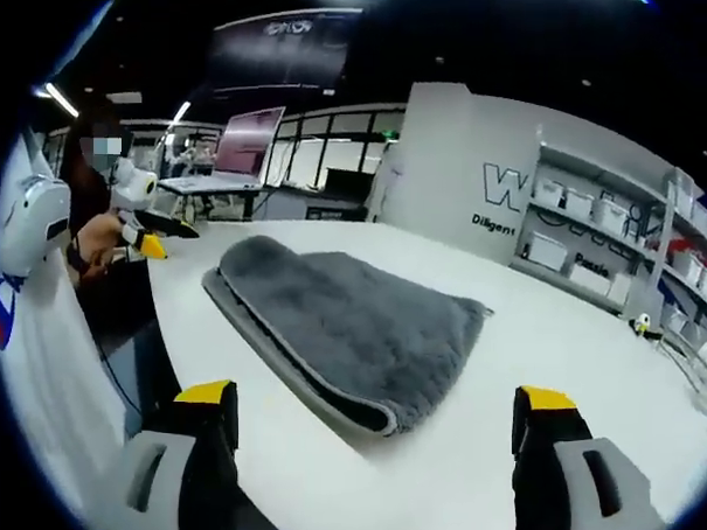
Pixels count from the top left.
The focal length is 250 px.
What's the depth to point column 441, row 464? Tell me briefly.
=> The distance between the lens and point column 441, row 464 is 0.13 m.
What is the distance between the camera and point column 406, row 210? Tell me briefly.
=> Point column 406, row 210 is at a depth of 3.00 m.
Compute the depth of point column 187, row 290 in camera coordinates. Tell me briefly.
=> Point column 187, row 290 has a depth from the camera of 0.30 m.
